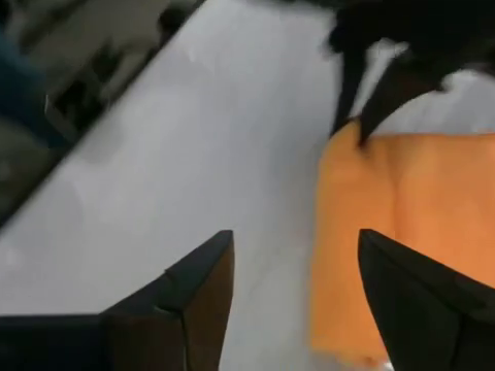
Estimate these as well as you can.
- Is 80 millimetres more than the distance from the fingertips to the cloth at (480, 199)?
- no
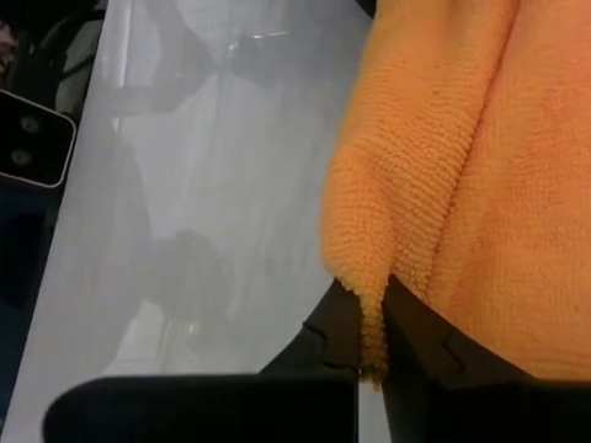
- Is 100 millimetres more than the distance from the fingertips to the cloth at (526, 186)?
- yes
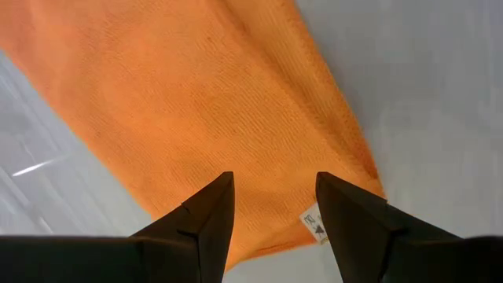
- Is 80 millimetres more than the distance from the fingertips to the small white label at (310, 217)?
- yes
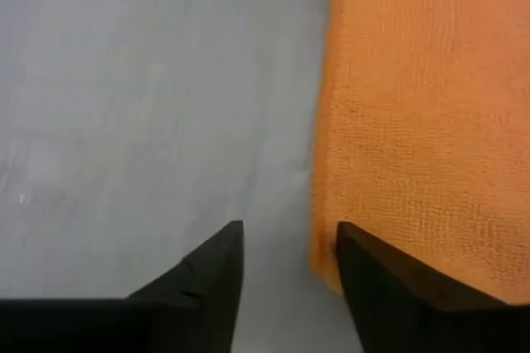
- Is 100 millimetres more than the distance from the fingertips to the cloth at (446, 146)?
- yes
